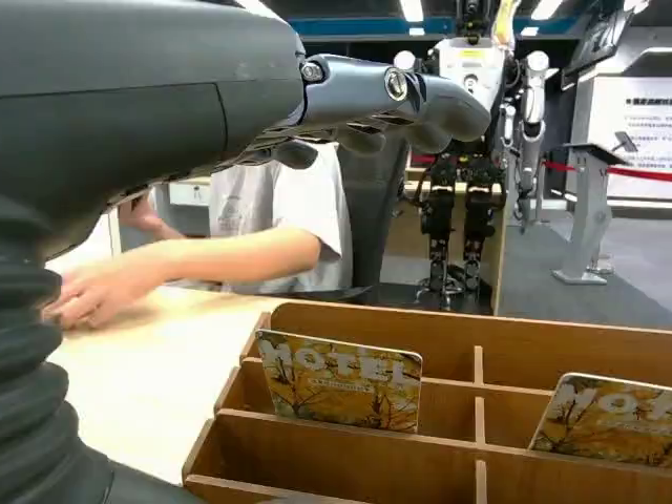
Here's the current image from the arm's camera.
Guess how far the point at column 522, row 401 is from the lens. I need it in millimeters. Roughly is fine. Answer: 158
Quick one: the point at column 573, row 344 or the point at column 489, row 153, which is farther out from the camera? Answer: point at column 489, row 153
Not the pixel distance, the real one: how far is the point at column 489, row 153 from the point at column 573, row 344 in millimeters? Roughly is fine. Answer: 2304
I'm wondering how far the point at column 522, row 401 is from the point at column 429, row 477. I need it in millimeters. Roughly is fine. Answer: 42
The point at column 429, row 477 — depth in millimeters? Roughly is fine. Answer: 148
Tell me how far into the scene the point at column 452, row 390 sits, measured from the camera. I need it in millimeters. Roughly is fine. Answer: 163
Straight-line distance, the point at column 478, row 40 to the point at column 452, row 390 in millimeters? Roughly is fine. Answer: 2272
